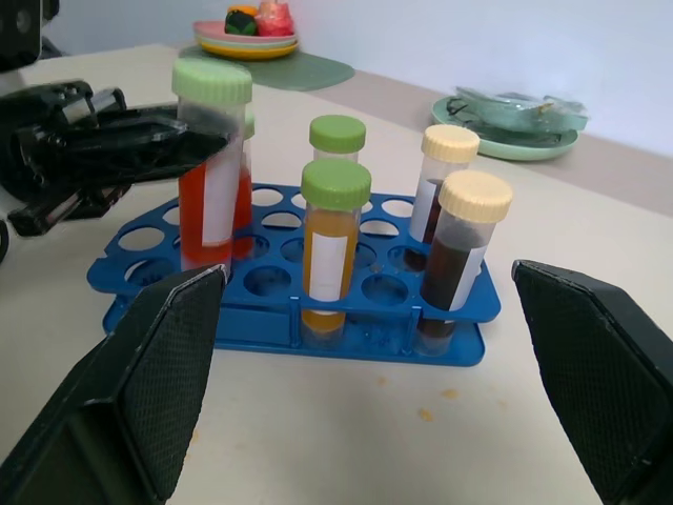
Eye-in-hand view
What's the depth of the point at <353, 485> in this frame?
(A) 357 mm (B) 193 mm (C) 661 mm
(B) 193 mm
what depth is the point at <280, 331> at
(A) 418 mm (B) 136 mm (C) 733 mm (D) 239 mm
(D) 239 mm
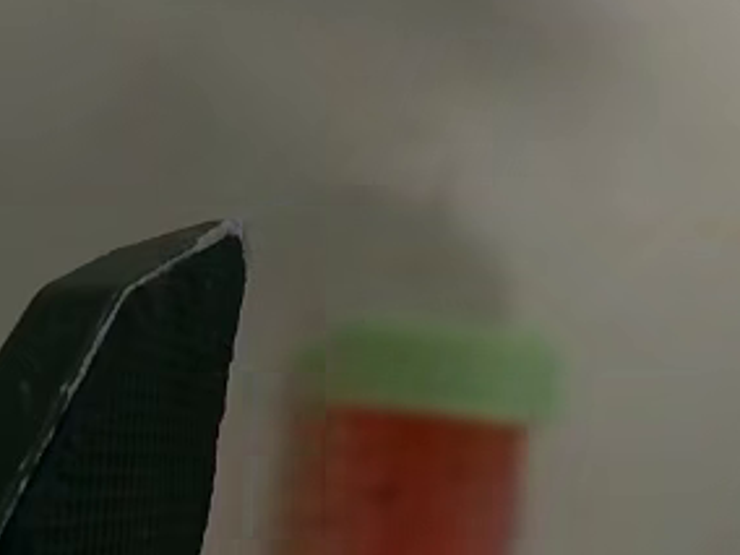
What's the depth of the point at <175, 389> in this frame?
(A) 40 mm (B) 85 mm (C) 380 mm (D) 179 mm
(B) 85 mm
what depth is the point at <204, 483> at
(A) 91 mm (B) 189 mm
(A) 91 mm
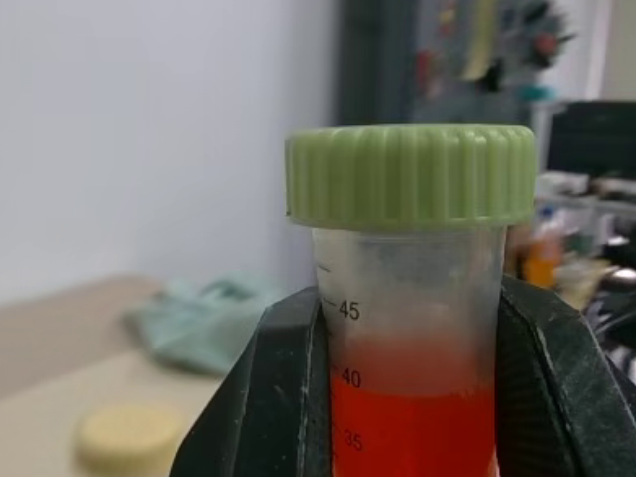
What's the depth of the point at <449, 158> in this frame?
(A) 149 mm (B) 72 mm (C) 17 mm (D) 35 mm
(B) 72 mm
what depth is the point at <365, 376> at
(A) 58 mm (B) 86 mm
(B) 86 mm
